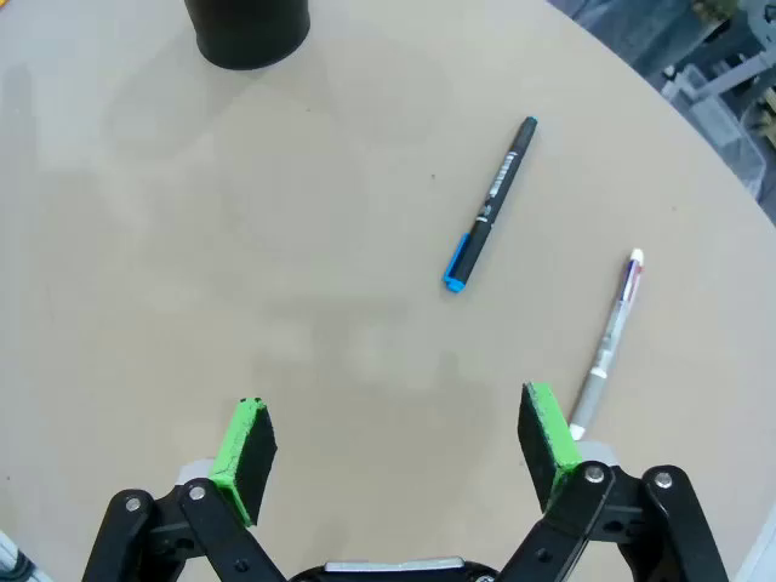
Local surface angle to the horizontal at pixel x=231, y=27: 89°
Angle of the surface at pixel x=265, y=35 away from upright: 3°
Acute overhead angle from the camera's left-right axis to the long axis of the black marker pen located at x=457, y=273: 63°
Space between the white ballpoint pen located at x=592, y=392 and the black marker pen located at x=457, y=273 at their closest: 9.9cm
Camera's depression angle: 80°
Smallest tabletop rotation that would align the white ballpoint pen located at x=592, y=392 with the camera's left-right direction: 66°
